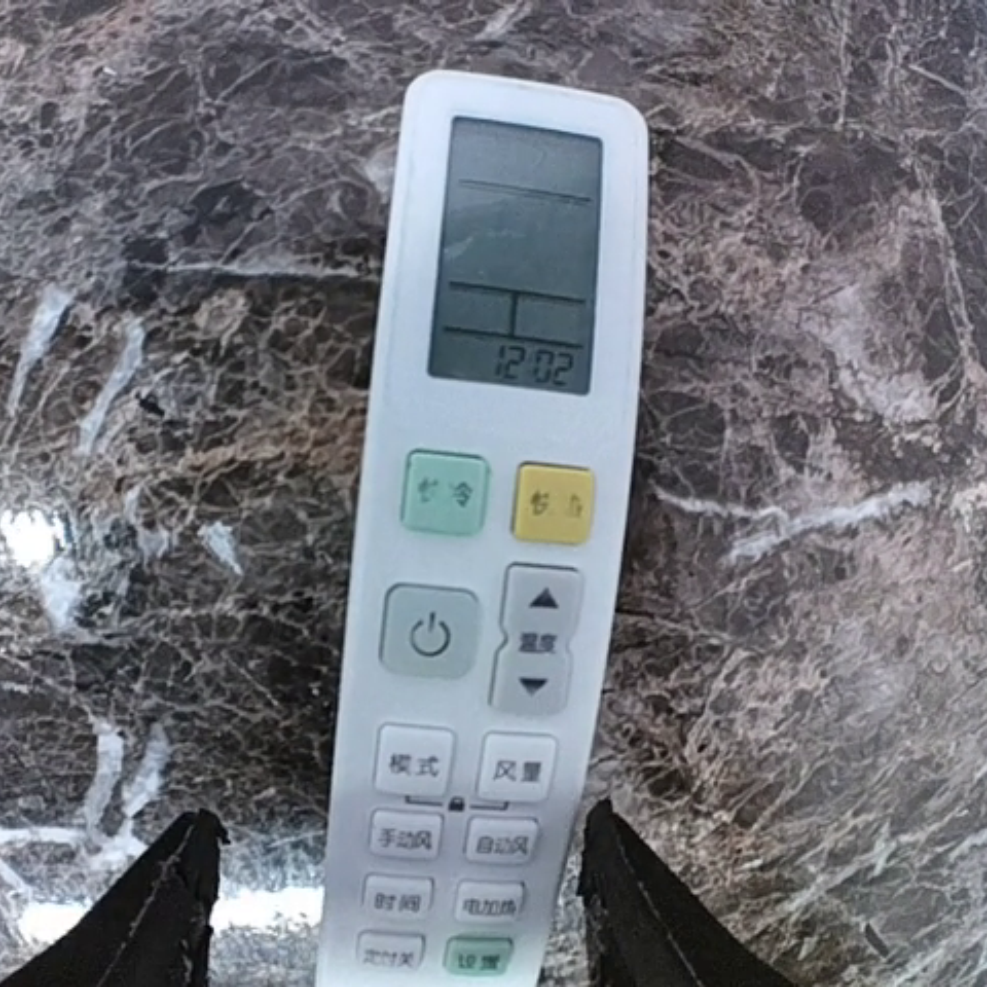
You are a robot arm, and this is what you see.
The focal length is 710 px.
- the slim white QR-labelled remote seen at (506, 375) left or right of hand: right
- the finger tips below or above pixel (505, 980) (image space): above
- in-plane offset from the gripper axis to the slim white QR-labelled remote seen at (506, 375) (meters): right by 0.013, up by 0.063
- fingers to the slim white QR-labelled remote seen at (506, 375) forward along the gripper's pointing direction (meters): 0.024
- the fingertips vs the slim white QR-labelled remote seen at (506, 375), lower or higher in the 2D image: lower
